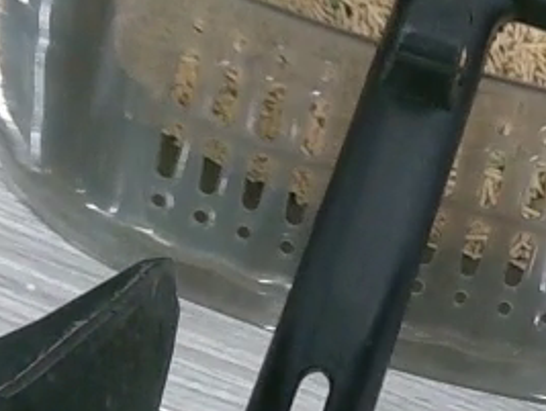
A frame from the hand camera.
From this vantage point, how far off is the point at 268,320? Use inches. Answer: around 7.4 in
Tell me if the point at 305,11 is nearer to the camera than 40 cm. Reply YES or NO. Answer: YES
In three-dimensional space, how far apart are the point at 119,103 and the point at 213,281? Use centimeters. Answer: around 4.4 cm
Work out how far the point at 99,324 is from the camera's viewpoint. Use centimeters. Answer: around 11.5 cm
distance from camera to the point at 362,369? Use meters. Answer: around 0.146 m
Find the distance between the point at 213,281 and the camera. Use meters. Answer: around 0.185 m
